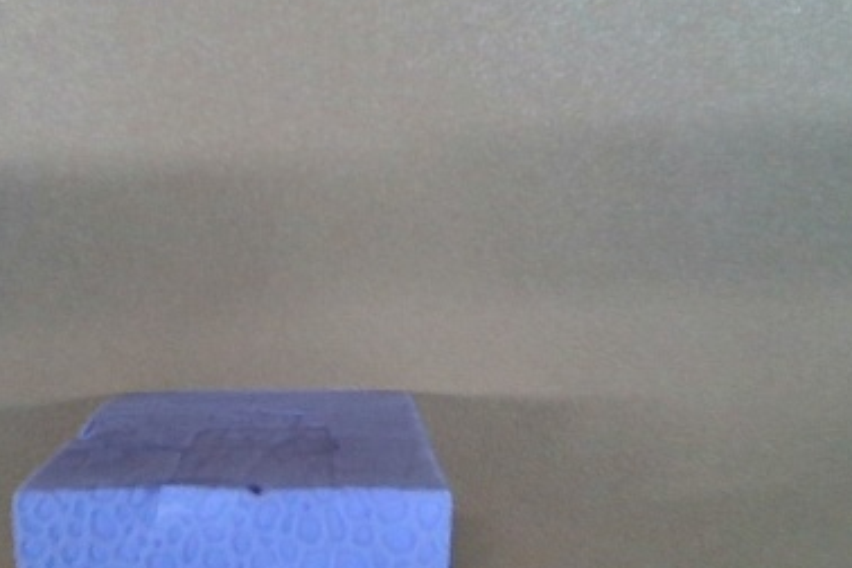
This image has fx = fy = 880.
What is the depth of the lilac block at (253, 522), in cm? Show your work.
Real size ≈ 5.7 cm
Opposite edges: (14, 527), (449, 518)
Size in pixels = √((449 − 14)² + (527 − 518)²) = 435 px
Distance = focal length × real size ÷ size in pixels = 880 × 5.7 ÷ 435 = 11.5 cm
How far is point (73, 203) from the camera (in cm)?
16.4
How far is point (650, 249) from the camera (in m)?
0.163
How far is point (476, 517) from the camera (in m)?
0.174
